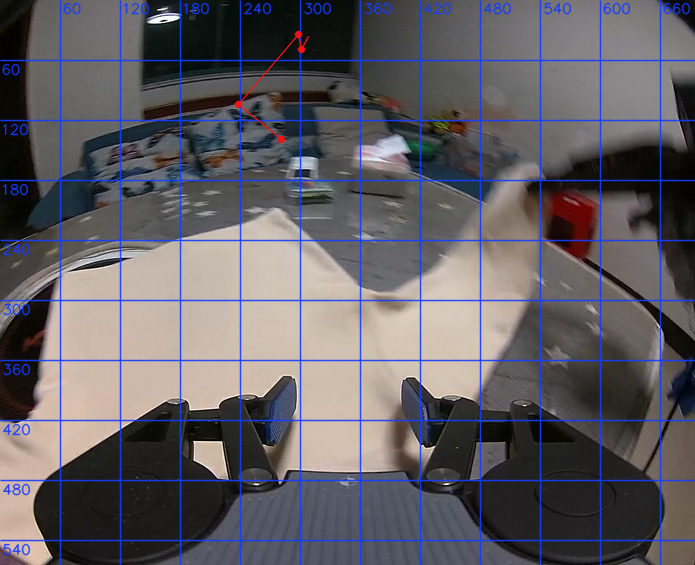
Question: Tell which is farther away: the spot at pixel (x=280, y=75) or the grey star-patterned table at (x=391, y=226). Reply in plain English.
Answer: The spot at pixel (x=280, y=75) is the farther one.

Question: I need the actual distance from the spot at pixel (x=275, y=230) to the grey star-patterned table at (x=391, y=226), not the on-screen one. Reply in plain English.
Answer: roughly 14.4 centimeters

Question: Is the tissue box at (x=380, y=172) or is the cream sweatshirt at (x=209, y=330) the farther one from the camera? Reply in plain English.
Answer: Probably the tissue box.

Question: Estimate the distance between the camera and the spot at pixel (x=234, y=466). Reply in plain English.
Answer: The camera is 6.2 centimeters from the spot at pixel (x=234, y=466).

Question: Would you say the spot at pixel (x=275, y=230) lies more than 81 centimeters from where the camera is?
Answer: no

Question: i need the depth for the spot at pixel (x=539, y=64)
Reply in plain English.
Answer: Approximately 136.4 centimeters.

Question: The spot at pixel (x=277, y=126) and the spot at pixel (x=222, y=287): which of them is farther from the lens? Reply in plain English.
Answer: My answer is the spot at pixel (x=277, y=126).

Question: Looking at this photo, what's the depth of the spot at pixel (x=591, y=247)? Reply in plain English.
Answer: I'd say 159.0 centimeters.

